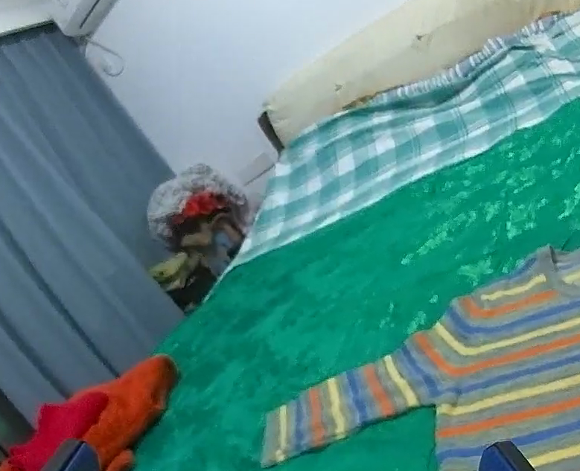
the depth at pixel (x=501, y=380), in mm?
Seen from the camera, pixel (x=501, y=380) lies at a depth of 385 millimetres.
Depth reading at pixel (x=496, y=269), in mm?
Looking through the camera, pixel (x=496, y=269) is about 572 millimetres away.
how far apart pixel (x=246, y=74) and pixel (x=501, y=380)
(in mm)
Pixel (x=246, y=74) and pixel (x=501, y=380) are 2172 millimetres apart.
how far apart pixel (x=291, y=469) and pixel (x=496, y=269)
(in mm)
The direct distance between pixel (x=291, y=469) and pixel (x=496, y=269) works out to 367 millimetres.
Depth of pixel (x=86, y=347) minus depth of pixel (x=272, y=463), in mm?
Compared with pixel (x=272, y=463), pixel (x=86, y=347) is farther from the lens by 1473 millimetres.
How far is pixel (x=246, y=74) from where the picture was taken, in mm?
The depth of pixel (x=246, y=74) is 2283 millimetres.
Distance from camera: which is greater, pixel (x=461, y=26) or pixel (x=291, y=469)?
Of the two, pixel (x=461, y=26) and pixel (x=291, y=469), the farther is pixel (x=461, y=26).
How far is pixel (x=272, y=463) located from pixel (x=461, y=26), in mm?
The Euclidean distance from pixel (x=272, y=463) to pixel (x=461, y=26) measures 1694 millimetres.
